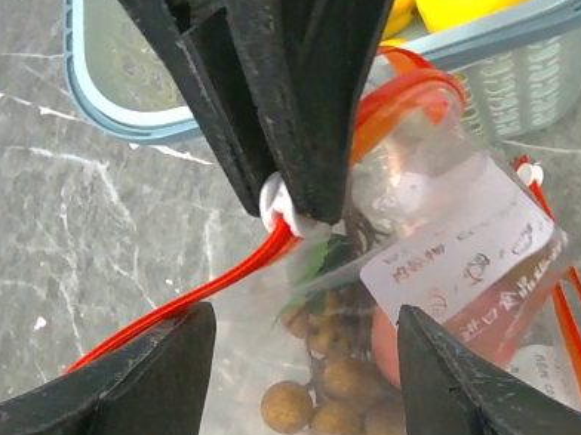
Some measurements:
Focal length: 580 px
The camera sees the spot at column 466, row 364 at a depth of 3.8 inches.
The camera is separated from the spot at column 111, row 262 by 19.5 inches.
The spot at column 49, row 179 lies at roughly 21.7 inches from the camera.
The distance between the lens and the spot at column 108, row 246 is 19.8 inches.
The distance between the lens and the spot at column 439, row 163 is 6.5 inches.
